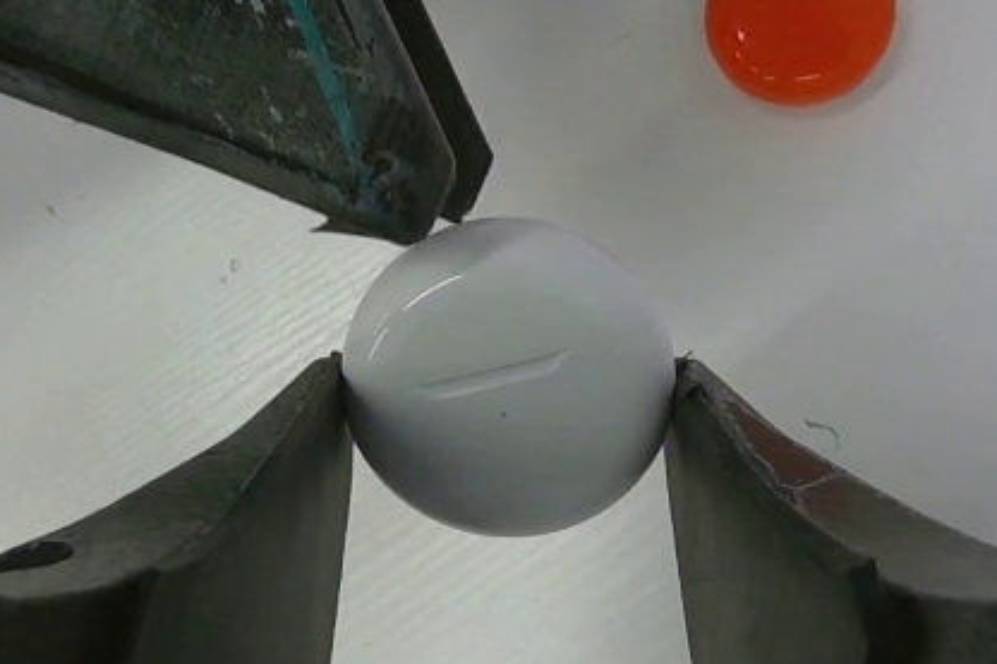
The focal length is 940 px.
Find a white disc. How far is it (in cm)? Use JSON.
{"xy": [506, 351], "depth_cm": 12.6}
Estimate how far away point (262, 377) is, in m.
0.279
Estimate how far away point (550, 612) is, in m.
0.256
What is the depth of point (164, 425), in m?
0.283
